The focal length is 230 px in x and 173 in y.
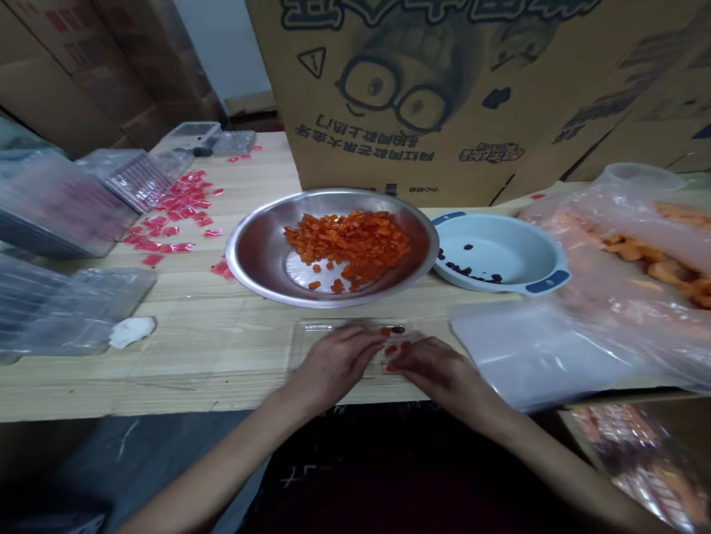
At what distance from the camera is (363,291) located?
44.5 centimetres

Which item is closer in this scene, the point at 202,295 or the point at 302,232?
the point at 202,295

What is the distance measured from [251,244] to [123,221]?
439mm

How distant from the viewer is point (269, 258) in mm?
462

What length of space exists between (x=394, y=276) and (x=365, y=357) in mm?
207

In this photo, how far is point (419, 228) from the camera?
17.41 inches

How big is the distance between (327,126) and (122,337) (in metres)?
0.600

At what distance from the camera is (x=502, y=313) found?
422 mm

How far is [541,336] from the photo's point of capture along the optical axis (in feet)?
1.359

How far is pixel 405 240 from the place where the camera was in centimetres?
47.8

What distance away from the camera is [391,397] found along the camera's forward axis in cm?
34.8

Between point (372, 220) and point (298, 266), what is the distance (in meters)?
0.205

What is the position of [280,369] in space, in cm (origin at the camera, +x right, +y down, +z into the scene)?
(-11.8, 21.0, 35.7)

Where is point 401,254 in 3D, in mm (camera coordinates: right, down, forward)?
(90, -32, 472)

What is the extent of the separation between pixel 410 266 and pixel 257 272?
0.945 feet

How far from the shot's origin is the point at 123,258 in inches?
20.62

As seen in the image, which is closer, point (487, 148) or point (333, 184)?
point (487, 148)

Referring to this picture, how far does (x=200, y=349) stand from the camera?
0.381m

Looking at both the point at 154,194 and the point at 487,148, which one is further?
the point at 154,194

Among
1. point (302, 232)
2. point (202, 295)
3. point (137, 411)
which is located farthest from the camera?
point (302, 232)

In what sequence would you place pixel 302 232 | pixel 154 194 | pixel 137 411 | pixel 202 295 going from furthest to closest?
pixel 154 194 → pixel 302 232 → pixel 202 295 → pixel 137 411

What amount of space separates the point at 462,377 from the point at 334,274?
30.9 cm

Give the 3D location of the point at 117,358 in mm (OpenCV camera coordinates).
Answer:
(-391, 200, 370)
